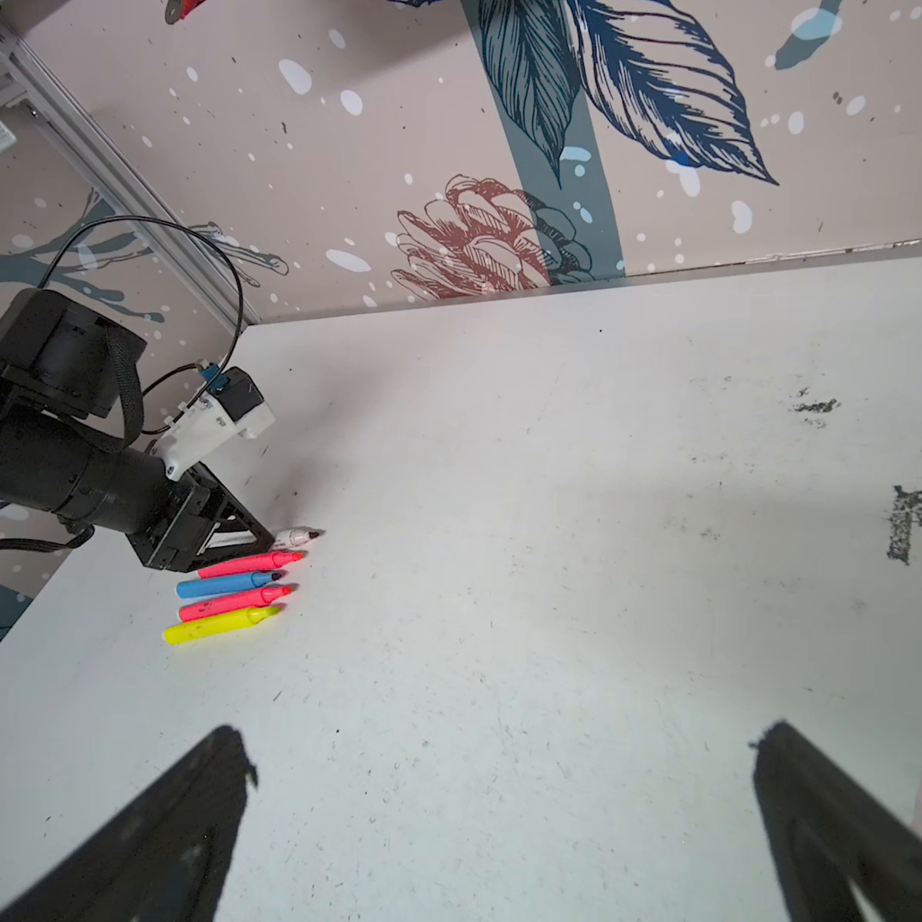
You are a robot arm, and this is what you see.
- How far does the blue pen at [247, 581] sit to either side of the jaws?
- left 21.7 cm
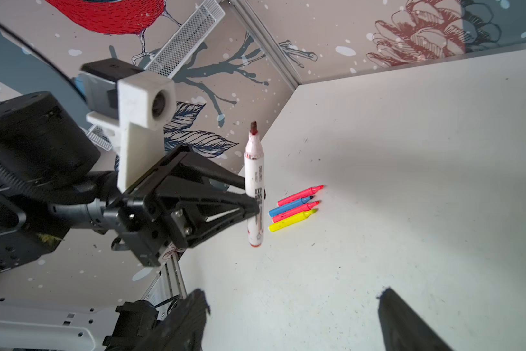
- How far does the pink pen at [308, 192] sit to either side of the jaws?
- right 3.6 cm
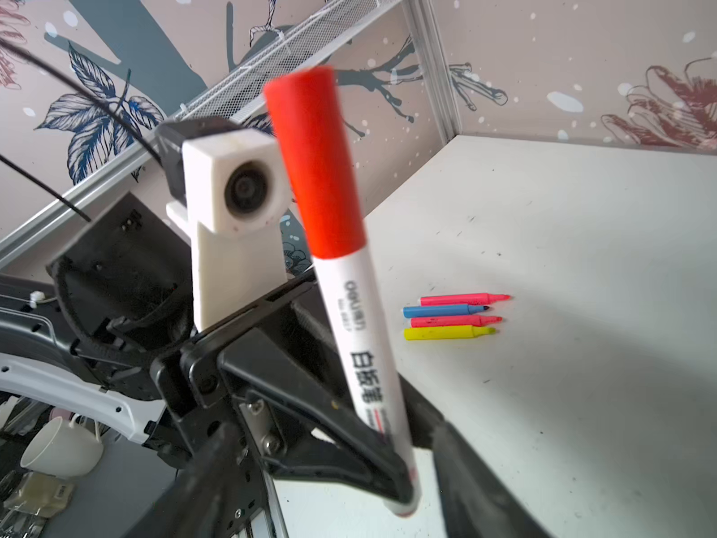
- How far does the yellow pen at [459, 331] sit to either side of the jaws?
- right 16.6 cm
